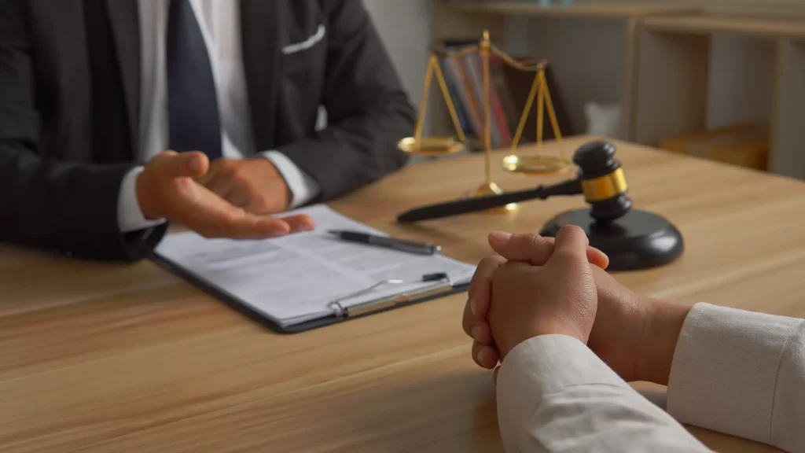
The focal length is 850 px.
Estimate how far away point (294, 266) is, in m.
0.98
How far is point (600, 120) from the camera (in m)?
2.82
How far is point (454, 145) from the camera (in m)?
1.27
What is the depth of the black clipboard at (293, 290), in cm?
88.4
